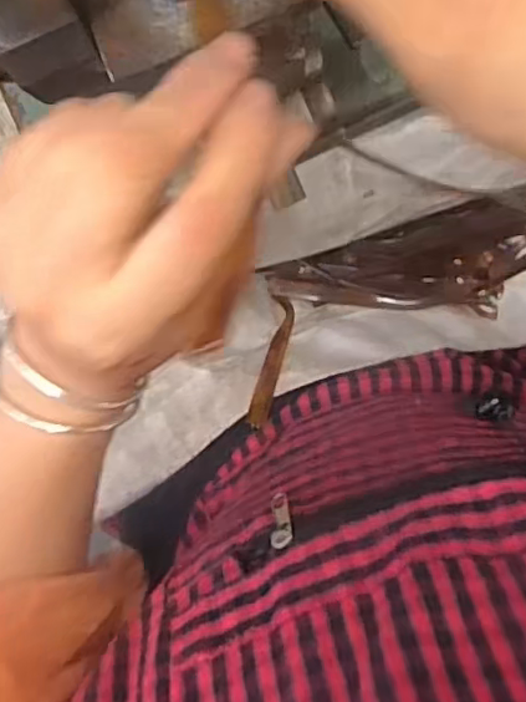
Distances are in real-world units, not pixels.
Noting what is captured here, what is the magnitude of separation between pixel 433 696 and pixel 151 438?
294 millimetres

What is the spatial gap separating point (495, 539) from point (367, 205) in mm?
243

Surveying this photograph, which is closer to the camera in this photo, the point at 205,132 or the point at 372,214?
the point at 205,132

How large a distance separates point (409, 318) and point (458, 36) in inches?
13.27

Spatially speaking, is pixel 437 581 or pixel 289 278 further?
pixel 289 278

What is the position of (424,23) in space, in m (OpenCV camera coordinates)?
(0.042, -0.086, 0.178)

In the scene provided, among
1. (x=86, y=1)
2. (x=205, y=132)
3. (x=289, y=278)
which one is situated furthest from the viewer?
(x=289, y=278)

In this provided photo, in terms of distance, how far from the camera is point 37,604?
0.32m

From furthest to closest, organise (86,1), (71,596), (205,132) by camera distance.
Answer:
(71,596), (86,1), (205,132)

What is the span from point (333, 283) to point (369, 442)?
0.21 metres

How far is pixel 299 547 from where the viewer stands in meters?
0.30

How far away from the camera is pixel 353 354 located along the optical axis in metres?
0.48

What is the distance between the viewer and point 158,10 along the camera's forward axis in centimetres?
23.6

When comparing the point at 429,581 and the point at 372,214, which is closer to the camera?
the point at 429,581

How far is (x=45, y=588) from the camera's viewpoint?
0.32m

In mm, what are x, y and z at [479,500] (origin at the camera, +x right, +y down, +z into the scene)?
(85, 58, 288)

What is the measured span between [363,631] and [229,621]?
0.06 metres

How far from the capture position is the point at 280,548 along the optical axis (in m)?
0.31

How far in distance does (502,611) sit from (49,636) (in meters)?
0.20

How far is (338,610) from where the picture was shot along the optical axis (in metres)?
0.27

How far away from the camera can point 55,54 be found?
0.24 m

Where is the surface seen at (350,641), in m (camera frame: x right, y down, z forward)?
(0.030, 0.100, 0.257)

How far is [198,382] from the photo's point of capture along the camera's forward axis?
49.3cm
